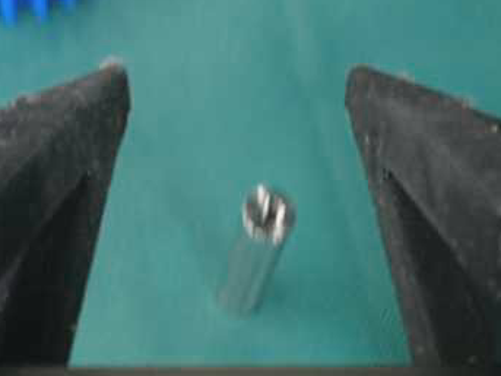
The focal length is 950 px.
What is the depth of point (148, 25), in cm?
29.4
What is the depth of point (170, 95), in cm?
28.0
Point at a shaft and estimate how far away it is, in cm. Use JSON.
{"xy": [257, 247], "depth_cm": 21.1}
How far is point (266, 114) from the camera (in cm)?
28.1
